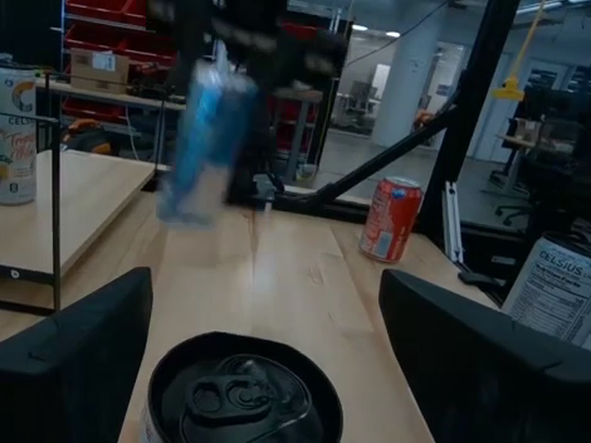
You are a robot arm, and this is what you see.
1. With y measured downward from the top of the image, whose center has the higher y number, the blue-and-silver can at (204, 144) or the dark-topped can at (243, 395)?
the dark-topped can
2. A graduated filter darkens the photo progressively toward its bottom edge. Which of the dark-topped can at (243, 395) or the blue-and-silver can at (204, 144) gets darkened more?
the dark-topped can
3. Starting at the camera, which would the arm touch after the longer straight move, the dark-topped can at (243, 395) or the blue-and-silver can at (204, 144)?
the blue-and-silver can
4. Was the camera aimed too far left to have the blue-and-silver can at (204, 144) centred?
no
5. If the blue-and-silver can at (204, 144) gets towed away from the middle of the image, which side goes last, left or right?
right
